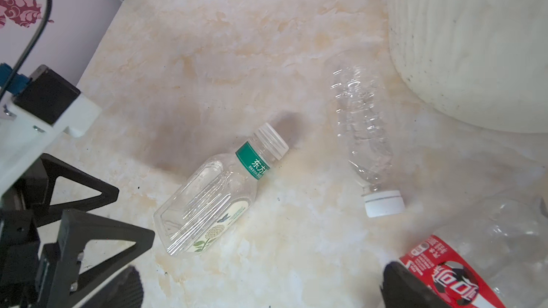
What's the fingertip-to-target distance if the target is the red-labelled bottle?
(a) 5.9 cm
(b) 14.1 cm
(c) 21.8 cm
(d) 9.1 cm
(b) 14.1 cm
